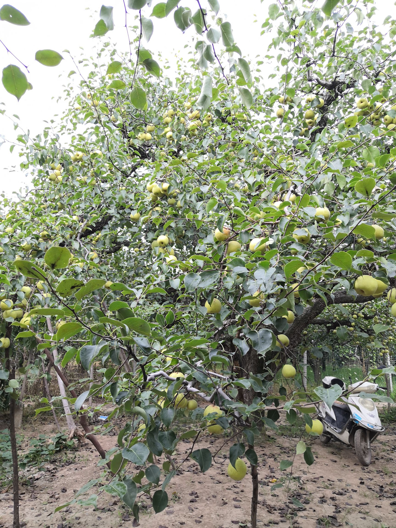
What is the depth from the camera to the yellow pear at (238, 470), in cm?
139.8
